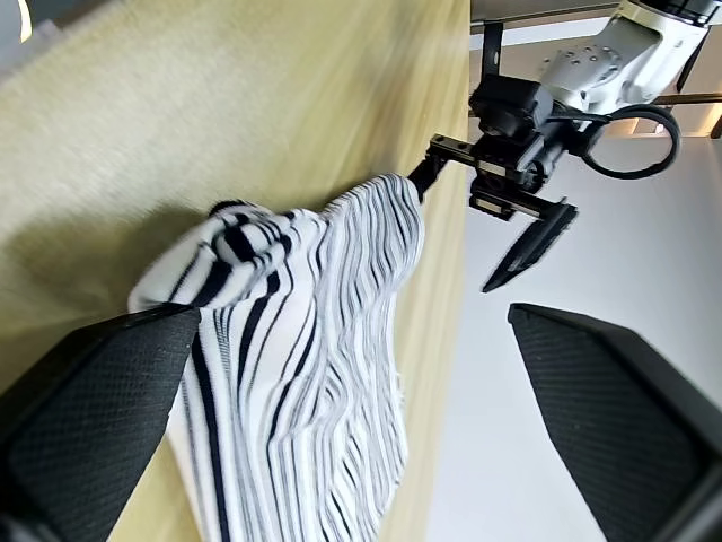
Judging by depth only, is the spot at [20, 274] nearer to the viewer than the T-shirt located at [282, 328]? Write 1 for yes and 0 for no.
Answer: 1
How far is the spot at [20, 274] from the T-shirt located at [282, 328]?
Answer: 85 mm.
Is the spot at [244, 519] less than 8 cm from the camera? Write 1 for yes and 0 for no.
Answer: 0
